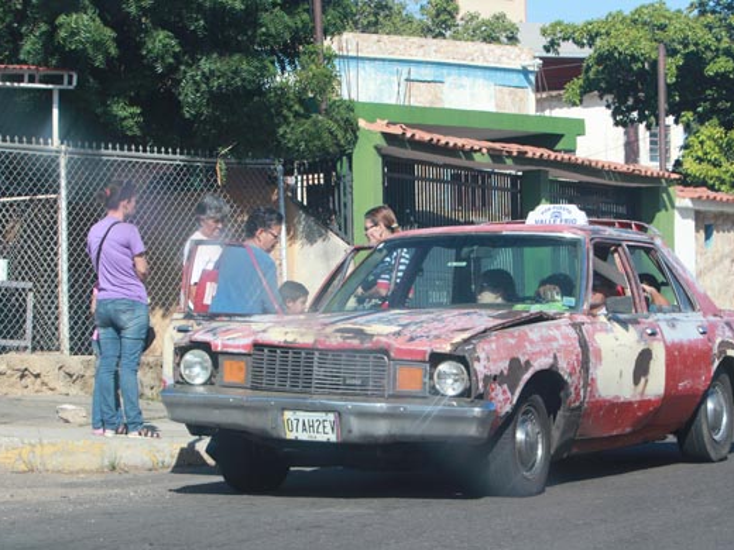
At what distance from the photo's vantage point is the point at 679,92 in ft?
102

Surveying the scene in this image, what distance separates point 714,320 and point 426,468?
3.18 meters

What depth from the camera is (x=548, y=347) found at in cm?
727

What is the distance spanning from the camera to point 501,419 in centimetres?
684

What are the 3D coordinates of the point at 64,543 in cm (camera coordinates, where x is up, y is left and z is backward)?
(-120, 135, -592)

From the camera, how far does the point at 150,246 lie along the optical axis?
543 inches

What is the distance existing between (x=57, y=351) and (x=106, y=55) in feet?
13.1

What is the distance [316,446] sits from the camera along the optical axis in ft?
22.9

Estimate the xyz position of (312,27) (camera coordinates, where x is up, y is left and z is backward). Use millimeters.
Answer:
(3373, 740, -17999)

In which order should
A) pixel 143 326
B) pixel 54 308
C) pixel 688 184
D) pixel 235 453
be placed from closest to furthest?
pixel 235 453 → pixel 143 326 → pixel 54 308 → pixel 688 184

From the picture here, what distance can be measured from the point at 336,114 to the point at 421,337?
910cm

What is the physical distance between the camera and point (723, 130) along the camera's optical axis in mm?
29563

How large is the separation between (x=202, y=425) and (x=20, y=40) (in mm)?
9680

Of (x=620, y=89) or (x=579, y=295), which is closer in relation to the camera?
(x=579, y=295)

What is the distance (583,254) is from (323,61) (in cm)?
957

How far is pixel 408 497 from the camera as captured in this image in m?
7.43

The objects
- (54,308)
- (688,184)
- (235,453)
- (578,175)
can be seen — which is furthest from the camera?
(688,184)

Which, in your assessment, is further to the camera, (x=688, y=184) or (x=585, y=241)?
(x=688, y=184)

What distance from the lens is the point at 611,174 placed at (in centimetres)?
2077

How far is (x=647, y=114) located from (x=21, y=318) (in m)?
22.2

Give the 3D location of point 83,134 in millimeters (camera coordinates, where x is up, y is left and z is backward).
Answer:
(1690, 3406, -15955)

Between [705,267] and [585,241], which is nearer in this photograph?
[585,241]

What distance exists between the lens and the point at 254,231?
9.30 meters
